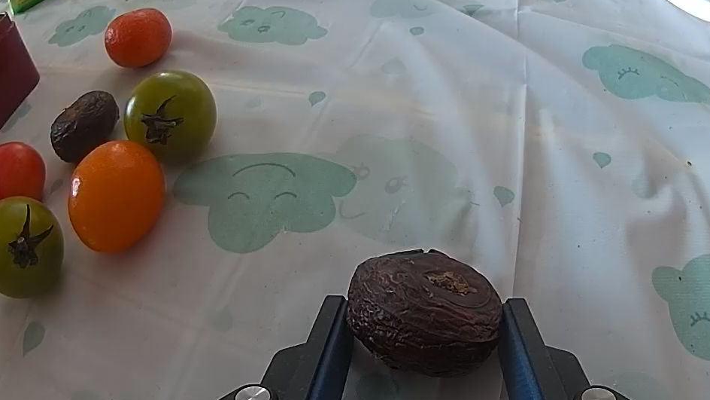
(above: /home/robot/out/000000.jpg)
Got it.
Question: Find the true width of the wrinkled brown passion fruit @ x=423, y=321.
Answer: 3.9 cm

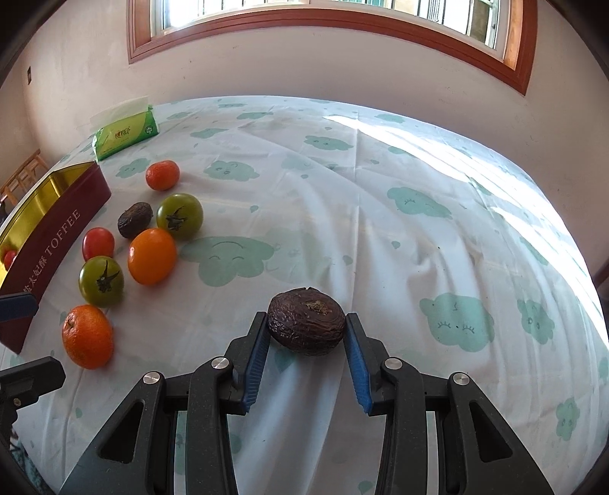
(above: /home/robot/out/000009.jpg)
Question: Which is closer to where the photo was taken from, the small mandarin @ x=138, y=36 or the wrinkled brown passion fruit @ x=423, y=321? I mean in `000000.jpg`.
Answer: the wrinkled brown passion fruit

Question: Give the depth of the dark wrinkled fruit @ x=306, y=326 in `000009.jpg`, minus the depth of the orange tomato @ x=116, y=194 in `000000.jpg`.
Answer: -2.2 cm

